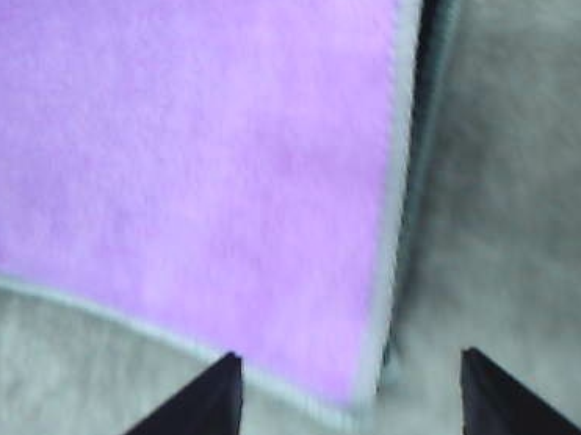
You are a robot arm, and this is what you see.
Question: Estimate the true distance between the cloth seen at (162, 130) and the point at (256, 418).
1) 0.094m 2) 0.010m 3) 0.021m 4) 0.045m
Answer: 1

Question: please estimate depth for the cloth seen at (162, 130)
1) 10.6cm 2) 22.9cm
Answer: 2

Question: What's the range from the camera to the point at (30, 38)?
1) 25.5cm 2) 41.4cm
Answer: 1

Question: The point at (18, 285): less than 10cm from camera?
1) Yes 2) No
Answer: 2

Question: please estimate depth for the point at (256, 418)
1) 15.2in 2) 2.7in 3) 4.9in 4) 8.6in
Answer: 4

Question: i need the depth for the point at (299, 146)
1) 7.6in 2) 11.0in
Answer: 1

